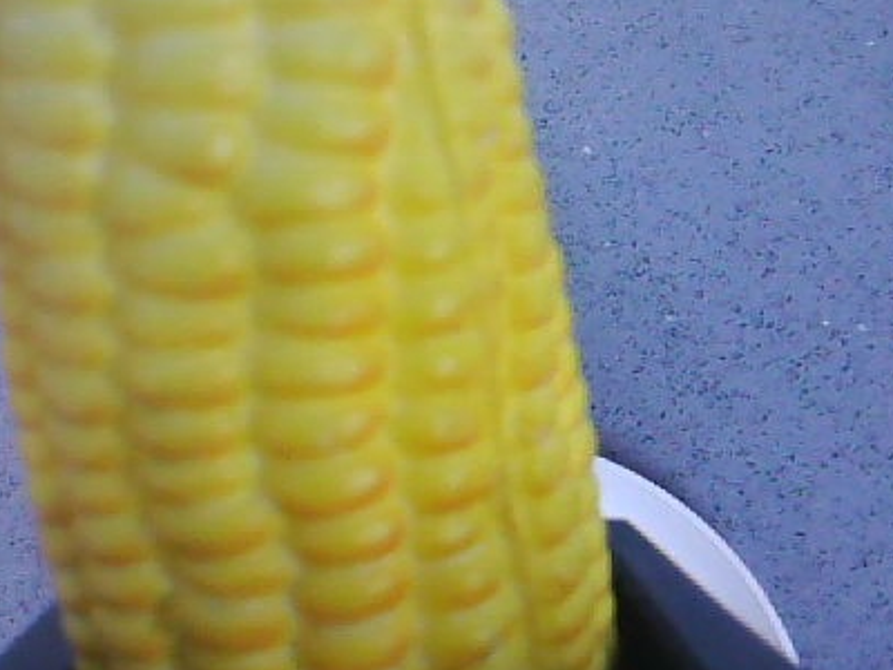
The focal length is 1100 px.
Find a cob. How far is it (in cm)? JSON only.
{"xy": [295, 376], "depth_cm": 7.6}
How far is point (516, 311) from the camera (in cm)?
8.4
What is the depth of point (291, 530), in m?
0.079
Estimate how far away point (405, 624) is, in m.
0.082
